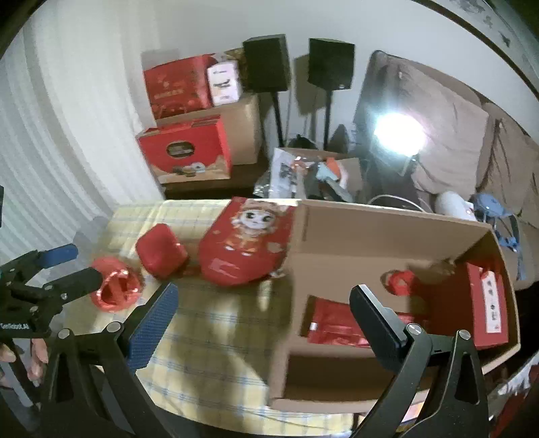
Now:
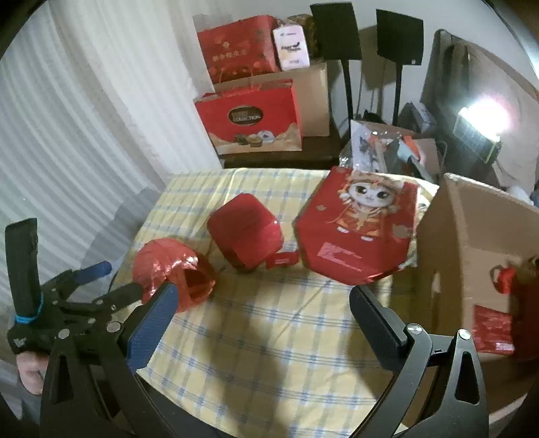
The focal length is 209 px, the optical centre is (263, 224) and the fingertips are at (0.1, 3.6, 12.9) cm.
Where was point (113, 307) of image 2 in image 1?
[63, 296]
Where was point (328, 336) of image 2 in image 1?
[219, 329]
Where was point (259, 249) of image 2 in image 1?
[169, 264]
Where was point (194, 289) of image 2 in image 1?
[127, 293]
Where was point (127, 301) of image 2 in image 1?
[82, 291]
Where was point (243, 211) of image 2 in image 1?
[158, 237]
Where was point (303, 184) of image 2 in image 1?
[210, 213]
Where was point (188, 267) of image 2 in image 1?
[121, 276]
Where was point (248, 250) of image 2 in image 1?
[161, 265]
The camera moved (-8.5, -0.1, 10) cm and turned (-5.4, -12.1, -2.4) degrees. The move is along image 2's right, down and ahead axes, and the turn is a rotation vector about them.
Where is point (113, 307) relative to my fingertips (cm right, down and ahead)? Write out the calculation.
Same point in image 1: (63, 296)
Lens distortion: too large to triangulate
Depth ≈ 12.9 cm
Right of the camera ≈ -12.5 cm
Down from the camera ≈ 7.0 cm
Offset = (right, down, depth) - fingertips = (-12.5, 7.0, 12.9) - (0.1, 3.6, 12.9) = (-12.6, 3.4, 0.0) cm
Is that point where the fingertips would close? no
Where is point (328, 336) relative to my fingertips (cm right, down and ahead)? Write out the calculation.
Same point in image 1: (219, 329)
Lens distortion: too large to triangulate
Depth ≈ 20.6 cm
Right of the camera ≈ 7.5 cm
Down from the camera ≈ 12.9 cm
Offset = (right, down, depth) - fingertips = (7.5, 12.9, 20.6) - (0.1, 3.6, 12.9) = (7.4, 9.3, 7.7) cm
Is that point where the fingertips would close? no
